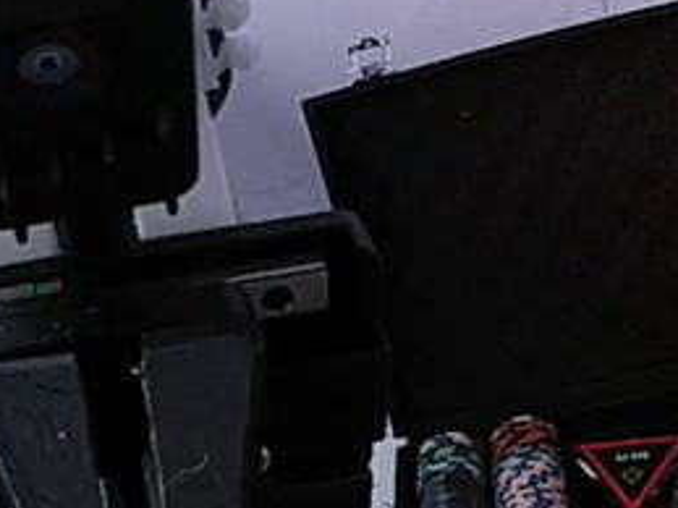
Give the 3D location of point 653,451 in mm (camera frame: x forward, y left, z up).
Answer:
(462, -174, -103)

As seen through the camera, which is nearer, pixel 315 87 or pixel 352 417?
pixel 352 417

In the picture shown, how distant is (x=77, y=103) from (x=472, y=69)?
0.409 meters

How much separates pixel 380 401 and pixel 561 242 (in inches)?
13.51

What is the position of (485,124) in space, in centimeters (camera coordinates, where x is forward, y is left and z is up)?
(49.6, -8.3, 7.3)

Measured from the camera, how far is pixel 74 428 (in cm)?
12.8

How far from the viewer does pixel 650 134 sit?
1.589 feet

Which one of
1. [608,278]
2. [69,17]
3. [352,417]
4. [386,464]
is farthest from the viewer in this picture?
[386,464]

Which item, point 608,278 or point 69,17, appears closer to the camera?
point 69,17

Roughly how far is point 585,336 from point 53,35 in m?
0.457

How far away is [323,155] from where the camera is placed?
50.8 centimetres

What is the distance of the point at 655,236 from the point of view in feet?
1.623

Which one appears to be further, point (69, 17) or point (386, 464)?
point (386, 464)

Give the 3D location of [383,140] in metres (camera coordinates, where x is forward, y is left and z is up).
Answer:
(0.504, -0.026, 0.064)

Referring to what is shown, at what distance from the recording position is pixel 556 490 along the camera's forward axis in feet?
1.452

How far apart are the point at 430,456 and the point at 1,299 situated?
0.371 meters

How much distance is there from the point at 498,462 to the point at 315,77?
0.932ft

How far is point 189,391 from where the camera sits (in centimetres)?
13.5

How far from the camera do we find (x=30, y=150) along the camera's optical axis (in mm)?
110

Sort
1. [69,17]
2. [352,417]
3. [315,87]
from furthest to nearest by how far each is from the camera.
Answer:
1. [315,87]
2. [352,417]
3. [69,17]

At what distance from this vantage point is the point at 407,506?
47.5 cm

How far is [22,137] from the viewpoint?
108 mm

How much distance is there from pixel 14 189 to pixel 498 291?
42.1 centimetres
